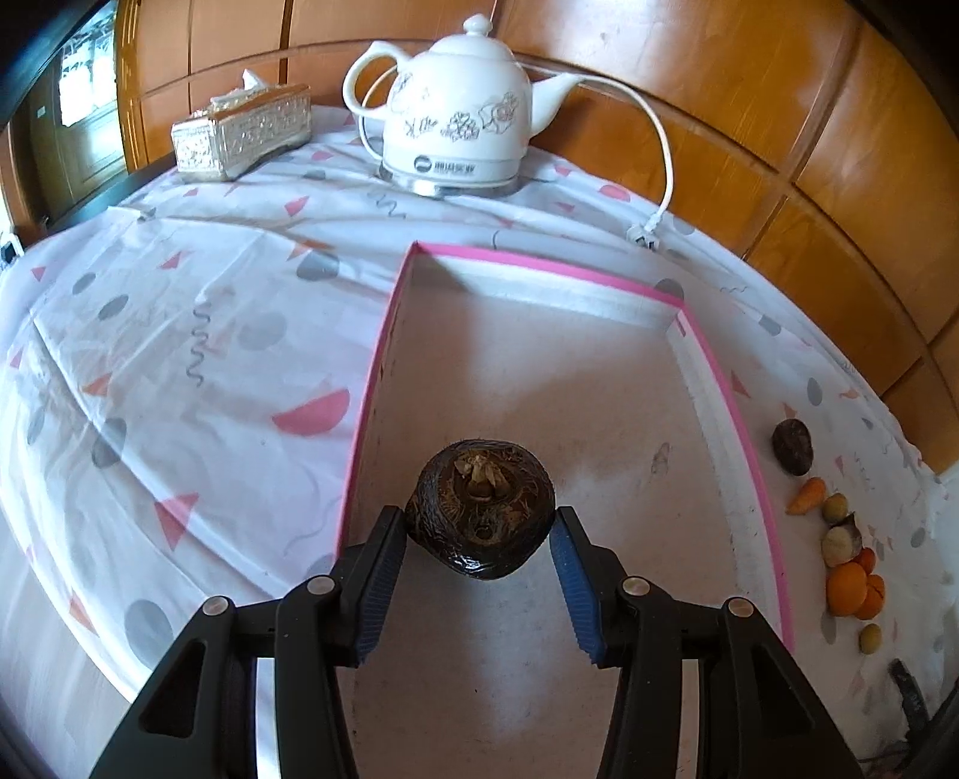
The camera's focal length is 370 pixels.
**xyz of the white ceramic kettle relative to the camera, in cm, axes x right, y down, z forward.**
(-1.3, -25.9, 23.6)

